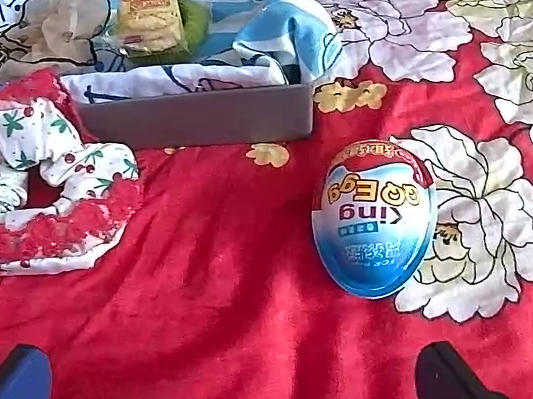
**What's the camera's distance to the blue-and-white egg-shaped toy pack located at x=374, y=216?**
about 16.0 centimeters

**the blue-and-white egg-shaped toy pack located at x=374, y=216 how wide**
about 5.0 centimeters

